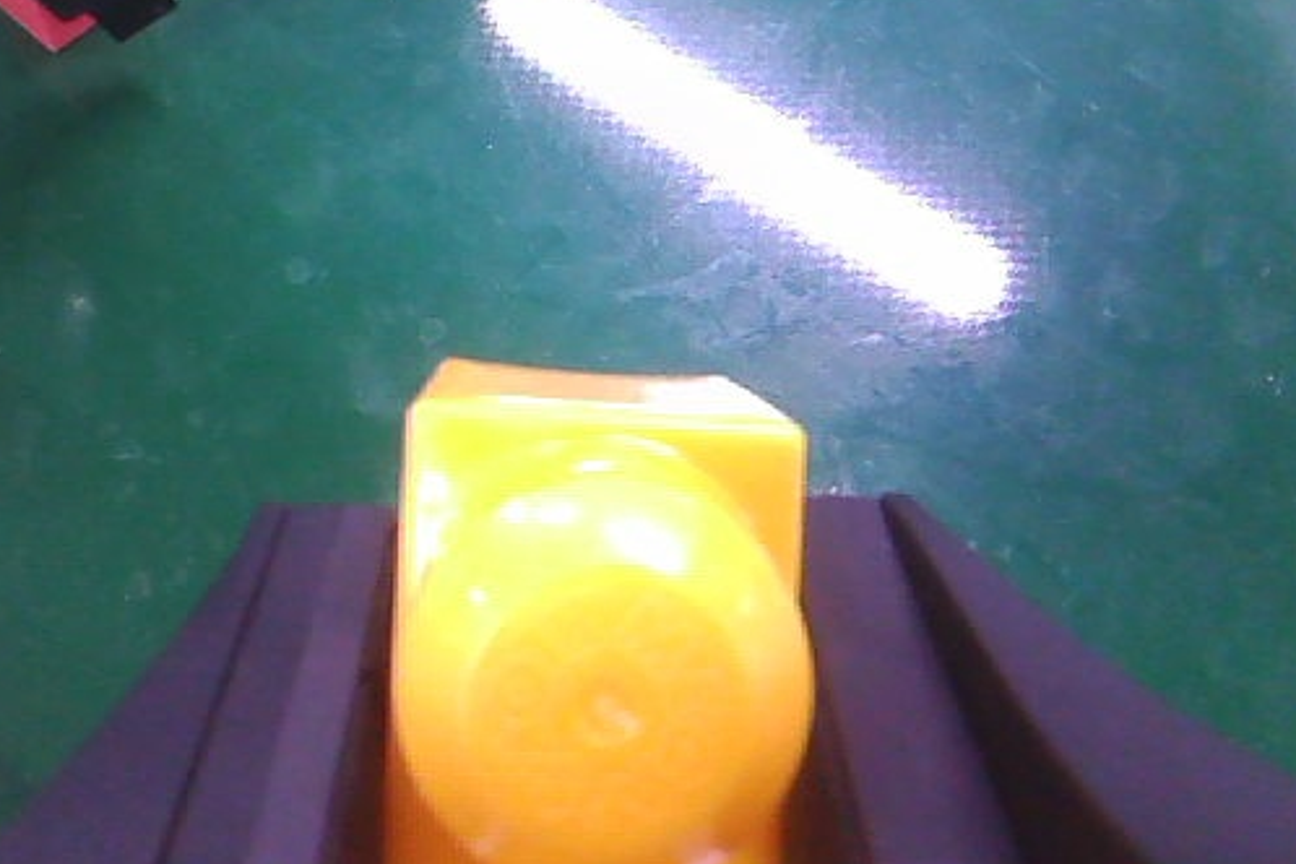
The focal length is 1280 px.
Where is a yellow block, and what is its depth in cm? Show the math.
Pixel: (602, 677)
Endpoints: (393, 637), (809, 653)
Apparent size = √((809 - 393)² + (653 - 637)²) = 416 px
Real size ≈ 2.8 cm
Depth = focal length × real size / apparent size = 1280 × 2.8 / 416 = 8.6 cm
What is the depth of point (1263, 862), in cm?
6.1
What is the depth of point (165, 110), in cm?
38.1
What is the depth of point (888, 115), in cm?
40.9
